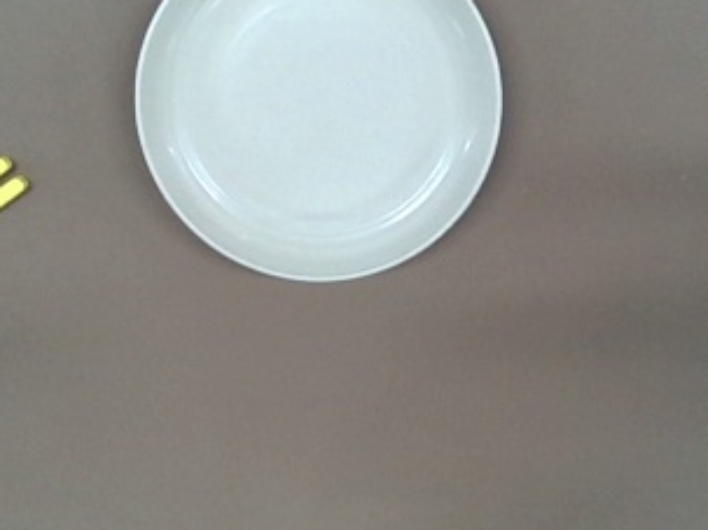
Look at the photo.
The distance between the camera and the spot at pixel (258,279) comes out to fifty-four centimetres.
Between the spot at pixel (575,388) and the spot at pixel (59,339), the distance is thirty-two centimetres.
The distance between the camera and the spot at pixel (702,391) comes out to fifty-seven centimetres.
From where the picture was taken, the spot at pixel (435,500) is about fifty-nine centimetres away.
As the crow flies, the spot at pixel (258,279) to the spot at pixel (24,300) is fourteen centimetres.
